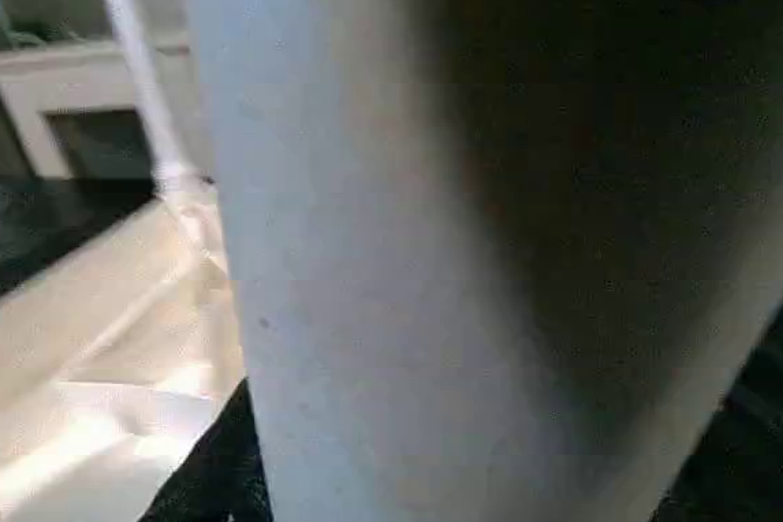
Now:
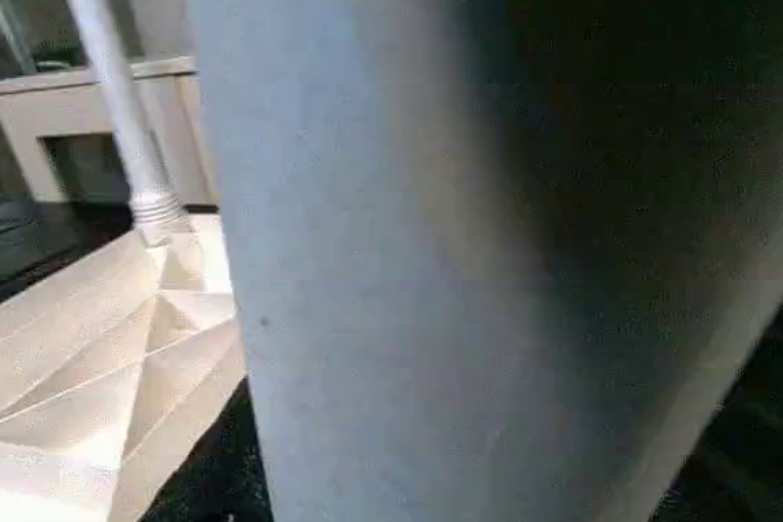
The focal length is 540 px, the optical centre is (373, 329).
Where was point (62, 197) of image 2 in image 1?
[67, 174]
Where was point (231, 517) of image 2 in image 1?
on the gripper
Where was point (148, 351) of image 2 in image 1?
[202, 310]
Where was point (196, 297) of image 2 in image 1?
hidden
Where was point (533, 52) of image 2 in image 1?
on the gripper
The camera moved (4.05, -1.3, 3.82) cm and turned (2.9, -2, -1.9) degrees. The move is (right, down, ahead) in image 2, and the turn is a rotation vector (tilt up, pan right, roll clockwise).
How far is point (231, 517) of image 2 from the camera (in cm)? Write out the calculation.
In image 1: it moves with the camera, so can't triangulate
Estimated depth ≈ 7.2 cm
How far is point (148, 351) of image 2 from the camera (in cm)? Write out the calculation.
In image 1: (202, 310)
Lens distortion: small
With the camera's turn undone = (202, 310) rotated by (-2.9, 2, 1.9) degrees = (223, 332)
Disparity in x = 223 - 148 = 75 px
Pixels from centre = 223 - 373 = -150 px
Depth = (focal length · move right - pixels from centre · move ahead) / disparity = (540 · 4.05 - (-150) · 3.82) / 75 = (2187 - (-573)) / 75 = 2760 / 75 = 36.8 cm
